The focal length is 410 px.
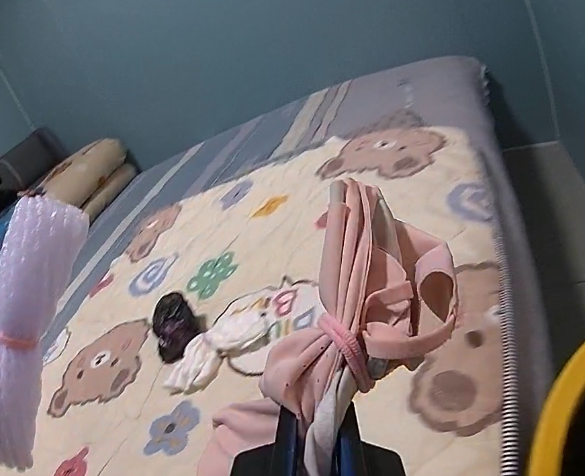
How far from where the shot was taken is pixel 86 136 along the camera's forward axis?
222.8 cm

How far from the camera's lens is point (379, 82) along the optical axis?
139.0 centimetres

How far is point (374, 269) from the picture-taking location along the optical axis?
0.379ft

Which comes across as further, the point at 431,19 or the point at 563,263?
the point at 431,19

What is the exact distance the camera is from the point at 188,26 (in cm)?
169.2

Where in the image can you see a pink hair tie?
(353, 354)

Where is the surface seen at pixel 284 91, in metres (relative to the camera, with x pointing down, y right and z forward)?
(-0.662, -0.042, 1.786)

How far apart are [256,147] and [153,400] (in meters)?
1.03

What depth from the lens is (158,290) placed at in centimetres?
70.3

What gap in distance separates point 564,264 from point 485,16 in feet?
3.28

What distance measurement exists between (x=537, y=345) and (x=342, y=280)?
13.28 inches

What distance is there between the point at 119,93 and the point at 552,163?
2.07m

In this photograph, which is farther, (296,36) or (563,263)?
(296,36)

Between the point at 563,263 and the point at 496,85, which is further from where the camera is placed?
the point at 496,85

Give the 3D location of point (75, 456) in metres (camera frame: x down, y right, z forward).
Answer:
(0.277, -0.300, 0.444)

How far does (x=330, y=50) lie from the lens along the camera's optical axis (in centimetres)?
160.6

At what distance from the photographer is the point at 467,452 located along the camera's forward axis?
0.769 feet

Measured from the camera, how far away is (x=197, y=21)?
1.67m
